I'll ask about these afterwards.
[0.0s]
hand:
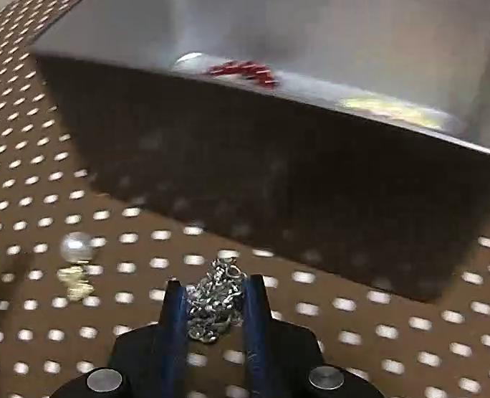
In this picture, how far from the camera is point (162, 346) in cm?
The depth is 8.7cm.
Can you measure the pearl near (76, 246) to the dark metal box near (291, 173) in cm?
It comes to 8.5cm.
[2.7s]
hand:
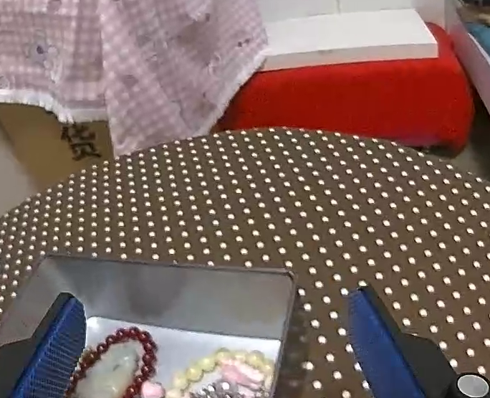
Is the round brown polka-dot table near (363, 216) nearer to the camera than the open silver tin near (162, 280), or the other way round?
That would be the open silver tin.
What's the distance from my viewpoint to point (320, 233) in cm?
It's 29.8cm away.
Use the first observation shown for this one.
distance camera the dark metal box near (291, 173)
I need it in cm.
Approximately 11.4cm.
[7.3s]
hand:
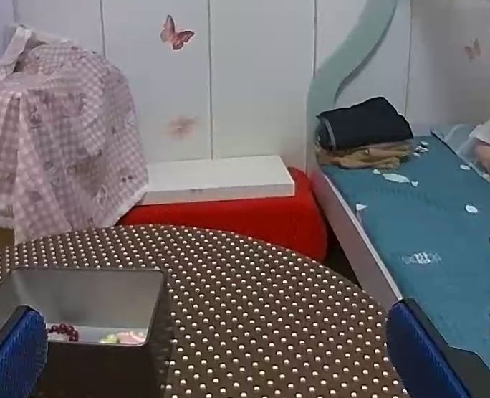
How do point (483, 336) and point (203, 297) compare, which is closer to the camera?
That would be point (203, 297).
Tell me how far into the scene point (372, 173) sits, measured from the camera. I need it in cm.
Around 147.5cm.
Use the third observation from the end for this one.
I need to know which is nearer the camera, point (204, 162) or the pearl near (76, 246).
Point (204, 162) is closer to the camera.
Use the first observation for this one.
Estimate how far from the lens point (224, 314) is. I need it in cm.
Approximately 13.7cm.
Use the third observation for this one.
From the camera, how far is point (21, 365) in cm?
Around 8.6cm.
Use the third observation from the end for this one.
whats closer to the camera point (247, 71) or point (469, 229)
The closer one is point (469, 229).
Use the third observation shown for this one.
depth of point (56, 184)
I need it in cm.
102.2cm, roughly.
